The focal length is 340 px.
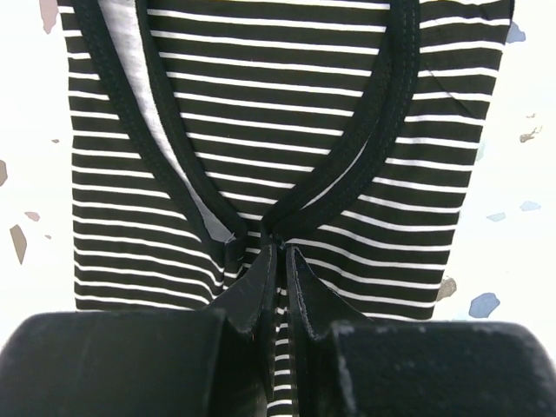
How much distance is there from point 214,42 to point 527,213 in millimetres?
167

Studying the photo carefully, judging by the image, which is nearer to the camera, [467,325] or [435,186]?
[467,325]

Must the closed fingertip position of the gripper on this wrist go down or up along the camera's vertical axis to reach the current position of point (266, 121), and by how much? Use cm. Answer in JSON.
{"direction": "up", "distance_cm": 6.2}

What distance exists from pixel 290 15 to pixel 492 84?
0.094m

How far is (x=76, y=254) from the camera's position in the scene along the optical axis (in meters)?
0.197

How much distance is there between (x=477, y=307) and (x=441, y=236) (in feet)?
0.144

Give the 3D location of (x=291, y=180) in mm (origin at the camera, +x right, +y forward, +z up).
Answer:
(3, 169, 17)

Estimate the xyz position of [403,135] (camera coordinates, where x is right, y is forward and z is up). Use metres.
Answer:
(0.054, 0.156, 0.036)

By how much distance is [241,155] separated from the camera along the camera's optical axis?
0.169m

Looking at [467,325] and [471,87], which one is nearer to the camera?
[467,325]

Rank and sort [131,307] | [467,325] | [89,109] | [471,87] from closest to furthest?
[467,325]
[471,87]
[89,109]
[131,307]

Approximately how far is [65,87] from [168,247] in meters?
0.106

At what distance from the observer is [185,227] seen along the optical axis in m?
0.182

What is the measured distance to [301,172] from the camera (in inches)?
6.59

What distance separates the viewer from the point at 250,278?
104 millimetres

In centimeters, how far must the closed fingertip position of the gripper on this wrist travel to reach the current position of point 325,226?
3.4

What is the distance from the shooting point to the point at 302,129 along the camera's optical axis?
0.535 feet

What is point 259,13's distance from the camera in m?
0.154

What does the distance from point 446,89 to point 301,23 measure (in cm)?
7.1

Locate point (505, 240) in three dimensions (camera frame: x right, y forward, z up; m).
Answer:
(0.106, 0.163, -0.013)

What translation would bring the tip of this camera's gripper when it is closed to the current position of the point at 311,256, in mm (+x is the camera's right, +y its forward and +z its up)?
(15, 29, -4)

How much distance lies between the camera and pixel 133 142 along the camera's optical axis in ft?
0.568

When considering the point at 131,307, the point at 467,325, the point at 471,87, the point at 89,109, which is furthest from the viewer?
the point at 131,307

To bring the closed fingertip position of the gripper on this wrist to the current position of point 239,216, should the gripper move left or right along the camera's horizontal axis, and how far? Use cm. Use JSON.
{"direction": "left", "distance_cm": 2.2}

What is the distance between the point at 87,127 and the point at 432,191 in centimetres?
17.6

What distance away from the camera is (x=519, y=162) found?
6.07 inches
